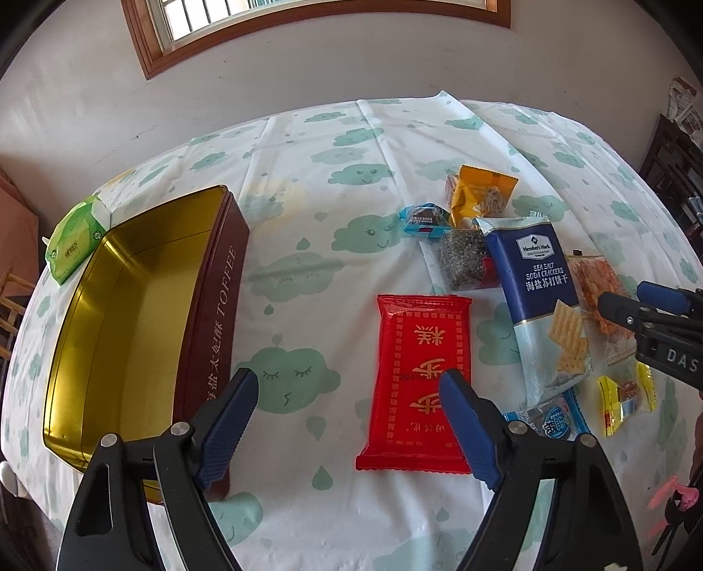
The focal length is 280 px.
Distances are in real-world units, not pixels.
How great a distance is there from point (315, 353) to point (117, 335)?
0.203 meters

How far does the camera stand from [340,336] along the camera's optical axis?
172 millimetres

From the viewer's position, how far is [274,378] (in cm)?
16.0

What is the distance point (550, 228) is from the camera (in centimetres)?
15.2

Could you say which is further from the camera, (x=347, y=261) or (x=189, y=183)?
(x=189, y=183)

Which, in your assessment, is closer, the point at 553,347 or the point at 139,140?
the point at 553,347

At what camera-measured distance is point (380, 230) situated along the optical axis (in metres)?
0.224

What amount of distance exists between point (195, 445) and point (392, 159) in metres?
0.312

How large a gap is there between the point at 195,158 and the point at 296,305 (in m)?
0.379

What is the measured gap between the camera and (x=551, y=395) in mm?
119

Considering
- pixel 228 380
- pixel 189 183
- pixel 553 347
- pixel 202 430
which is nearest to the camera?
pixel 202 430

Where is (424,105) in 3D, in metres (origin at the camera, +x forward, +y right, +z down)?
(0.411, 0.133, -0.330)

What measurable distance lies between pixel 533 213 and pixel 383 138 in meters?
0.206

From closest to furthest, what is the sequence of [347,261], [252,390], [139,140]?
[252,390] < [347,261] < [139,140]

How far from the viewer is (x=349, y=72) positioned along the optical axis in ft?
2.807

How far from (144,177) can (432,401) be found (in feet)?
1.942

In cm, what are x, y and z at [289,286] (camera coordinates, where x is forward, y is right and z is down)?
(20.0, -4.6, 0.1)

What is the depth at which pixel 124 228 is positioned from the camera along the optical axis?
211mm

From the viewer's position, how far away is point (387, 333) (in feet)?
0.518

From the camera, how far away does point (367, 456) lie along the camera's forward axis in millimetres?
121

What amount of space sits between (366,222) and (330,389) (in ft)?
0.462

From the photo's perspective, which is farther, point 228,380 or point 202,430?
point 228,380

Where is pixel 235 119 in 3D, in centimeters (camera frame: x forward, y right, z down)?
(95.7, -49.6, -72.2)
